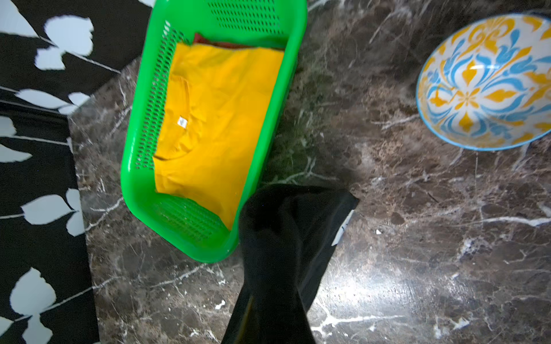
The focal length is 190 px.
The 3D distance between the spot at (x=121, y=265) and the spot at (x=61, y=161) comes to 37 cm.
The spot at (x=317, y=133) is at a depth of 31 cm.
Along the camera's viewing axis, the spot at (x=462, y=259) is 24 cm out.
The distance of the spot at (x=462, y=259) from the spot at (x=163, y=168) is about 47 cm.
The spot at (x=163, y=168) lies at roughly 36 cm from the camera.
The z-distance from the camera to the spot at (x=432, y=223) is 25 cm.
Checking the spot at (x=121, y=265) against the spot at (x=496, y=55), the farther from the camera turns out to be the spot at (x=121, y=265).
